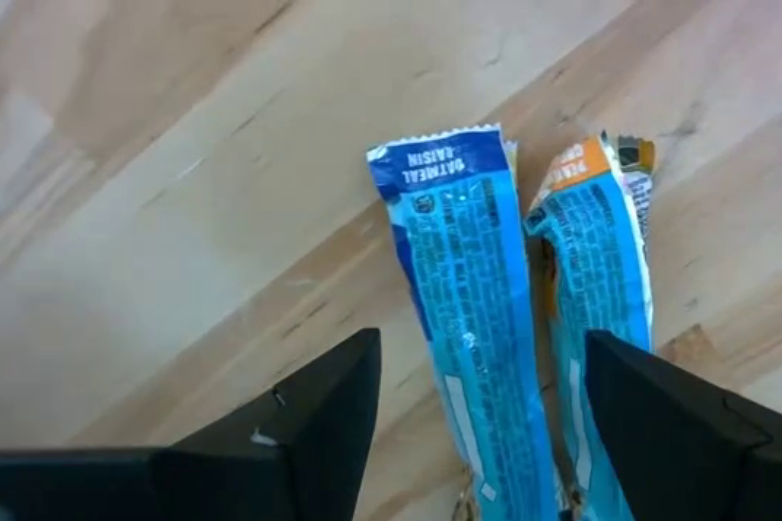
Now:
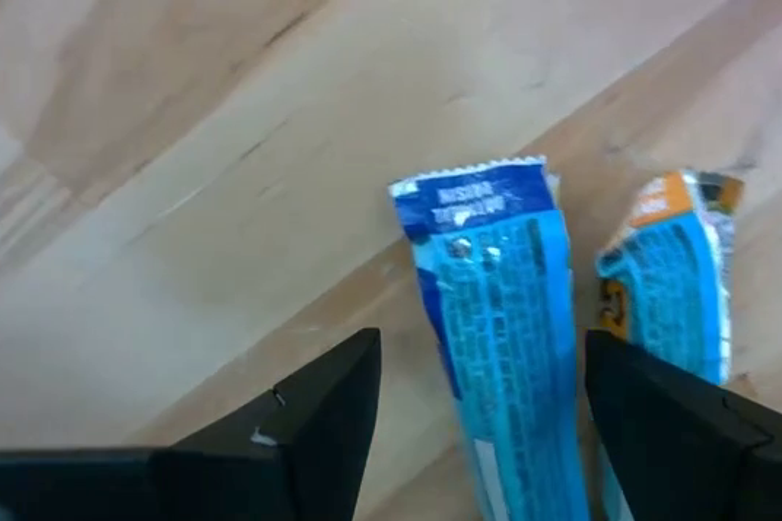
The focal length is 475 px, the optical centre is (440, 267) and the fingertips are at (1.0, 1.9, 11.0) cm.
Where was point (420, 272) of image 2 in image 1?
[394, 228]
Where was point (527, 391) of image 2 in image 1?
[487, 329]
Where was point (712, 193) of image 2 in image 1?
[632, 155]
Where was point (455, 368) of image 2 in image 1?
[426, 310]
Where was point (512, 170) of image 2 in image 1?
[472, 136]
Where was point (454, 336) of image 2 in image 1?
[422, 281]
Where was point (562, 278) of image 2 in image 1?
[513, 228]
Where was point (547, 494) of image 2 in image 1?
[510, 421]
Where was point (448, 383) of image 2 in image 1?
[420, 324]
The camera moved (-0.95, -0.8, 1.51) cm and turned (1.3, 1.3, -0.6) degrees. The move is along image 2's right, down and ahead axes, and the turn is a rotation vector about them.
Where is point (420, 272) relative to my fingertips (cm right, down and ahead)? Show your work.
Match in image 1: (394, 228)
Lens distortion: small
With the camera's turn undone = (394, 228) rotated by (-1.3, -1.3, 0.6) degrees = (384, 238)
Parallax in x = 384 - 420 = -36 px
Pixels from centre = 384 - 440 = -56 px
Depth = (focal length * move right - pixels from centre * move ahead) / parallax = (475 * (-0.95) - (-56) * 1.51) / (-36) = (-451.25 - (-84.56)) / (-36) = -366.69 / (-36) = 10.2 cm
Right of the camera = (x - centre x) * depth / focal length = (420 - 440) * 10.2 / 475 = -0.4 cm
Down from the camera = (y - centre y) * depth / focal length = (272 - 267) * 10.2 / 475 = 0.1 cm
Offset = (right, down, depth) - fingertips = (-0.4, 0.1, 10.2) - (1.0, 1.9, 11.0) = (-1.4, -1.8, -0.8) cm
Would closing now pinch that exact spot? no
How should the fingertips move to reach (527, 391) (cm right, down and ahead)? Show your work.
Match in image 1: (487, 329)
Lens distortion: small
With the camera's turn undone = (487, 329) rotated by (-1.3, -1.3, 0.6) degrees = (476, 340)
Parallax in x = 476 - 527 = -51 px
Pixels from centre = 476 - 440 = 36 px
Depth = (focal length * move right - pixels from centre * move ahead) / parallax = (475 * (-0.95) - 36 * 1.51) / (-51) = (-451.25 - 54.36) / (-51) = -505.61 / (-51) = 9.9 cm
Right of the camera = (x - centre x) * depth / focal length = (527 - 440) * 9.9 / 475 = 1.8 cm
Down from the camera = (y - centre y) * depth / focal length = (391 - 267) * 9.9 / 475 = 2.6 cm
Offset = (right, down, depth) - fingertips = (1.8, 2.6, 9.9) - (1.0, 1.9, 11.0) = (0.8, 0.7, -1.1) cm
Would closing now pinch that exact spot? yes
